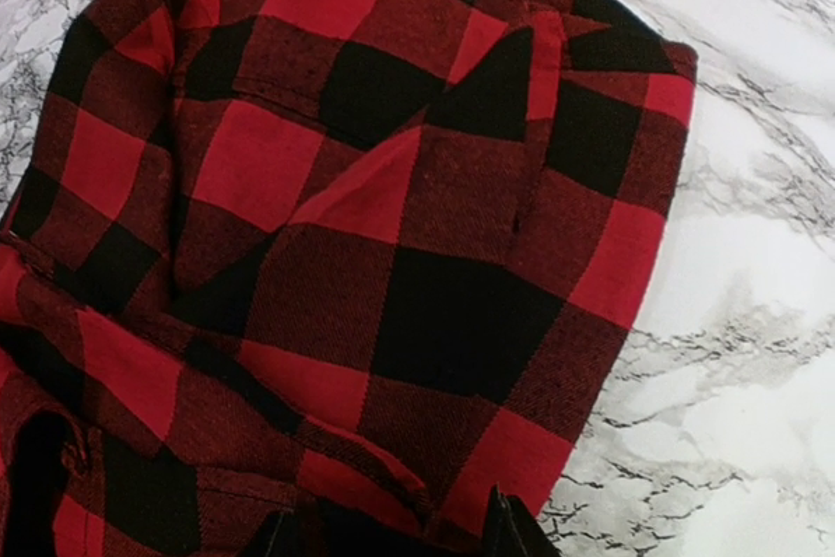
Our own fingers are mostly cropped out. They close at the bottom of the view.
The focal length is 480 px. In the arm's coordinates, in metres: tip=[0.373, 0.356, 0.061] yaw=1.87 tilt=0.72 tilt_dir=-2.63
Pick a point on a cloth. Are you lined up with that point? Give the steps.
Cloth: pixel (320, 252)
Spot straight below the gripper: (389, 521)
Error right in the image ~ -0.021 m
Error up in the image ~ 0.071 m
Image right, in the arm's axes = (cos(yaw), sin(yaw)) = (cos(1.87), sin(1.87)) = (-0.295, 0.956)
Image up, in the arm's axes = (-sin(yaw), cos(yaw)) = (-0.956, -0.295)
Move = error right * image right + error up * image up = -0.021 * (-0.295, 0.956) + 0.071 * (-0.956, -0.295) = (-0.062, -0.041) m
Goal = tip + move = (0.373, 0.356) + (-0.062, -0.041) = (0.311, 0.315) m
Distance to move = sqrt((-0.062)**2 + (-0.041)**2) = 0.074 m
Lined up (within 0.02 m)? 0.074 >= 0.02, so no
